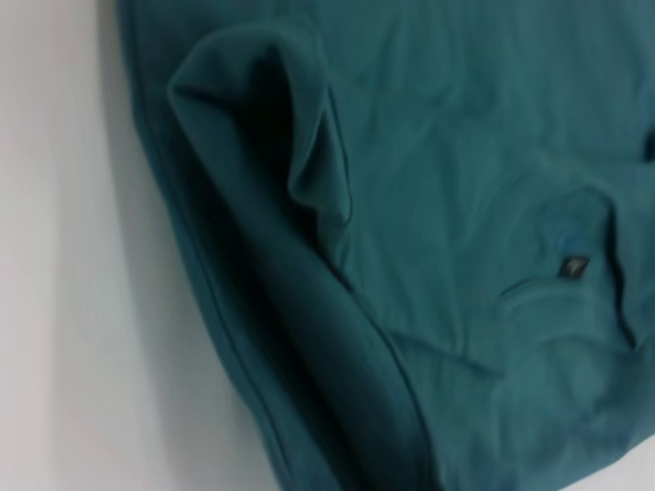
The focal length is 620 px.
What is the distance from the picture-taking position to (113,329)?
0.568 feet

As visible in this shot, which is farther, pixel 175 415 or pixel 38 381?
pixel 175 415

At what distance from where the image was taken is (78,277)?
16.8 cm

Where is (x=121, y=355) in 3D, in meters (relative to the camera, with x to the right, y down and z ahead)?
(-0.055, 0.029, 0.174)

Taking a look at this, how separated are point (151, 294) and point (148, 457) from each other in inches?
1.81

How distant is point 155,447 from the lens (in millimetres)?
179

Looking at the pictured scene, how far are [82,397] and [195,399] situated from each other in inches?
1.38

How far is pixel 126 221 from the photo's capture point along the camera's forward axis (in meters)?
0.179

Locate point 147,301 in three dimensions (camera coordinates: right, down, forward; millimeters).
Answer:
(-50, 15, 181)

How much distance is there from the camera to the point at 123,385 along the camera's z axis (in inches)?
6.84

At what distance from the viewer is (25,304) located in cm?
15.8

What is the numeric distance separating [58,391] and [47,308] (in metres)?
0.022

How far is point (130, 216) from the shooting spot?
180 millimetres

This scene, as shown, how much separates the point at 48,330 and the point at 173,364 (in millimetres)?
38

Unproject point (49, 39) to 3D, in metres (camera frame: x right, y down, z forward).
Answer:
(-0.073, -0.057, 0.169)

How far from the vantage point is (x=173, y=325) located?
18.6 centimetres

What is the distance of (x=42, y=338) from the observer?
6.30 inches

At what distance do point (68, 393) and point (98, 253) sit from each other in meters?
0.038
